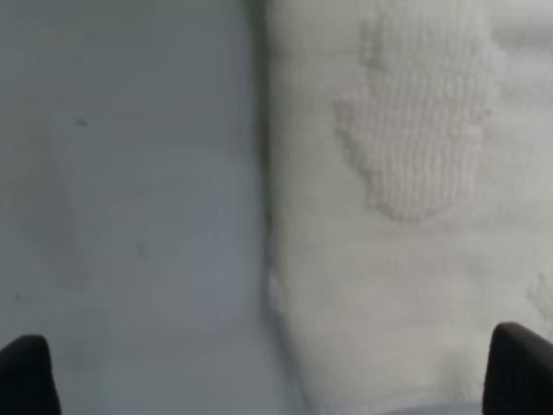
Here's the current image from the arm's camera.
wrist-cam end effector alignment to the cream towel at (406, 205) - 2.7 cm to the right; 2.7 cm up
the cream towel at (406, 205) depth (from camera) - 12.0 cm
